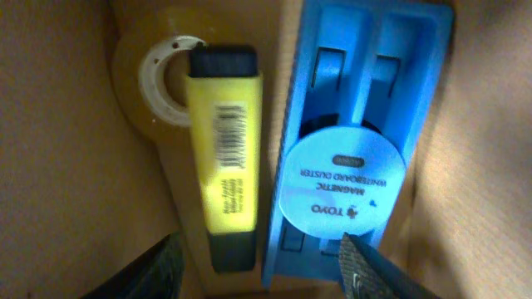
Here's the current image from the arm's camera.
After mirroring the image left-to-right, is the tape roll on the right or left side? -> Right
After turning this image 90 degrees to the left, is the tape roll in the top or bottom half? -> Bottom
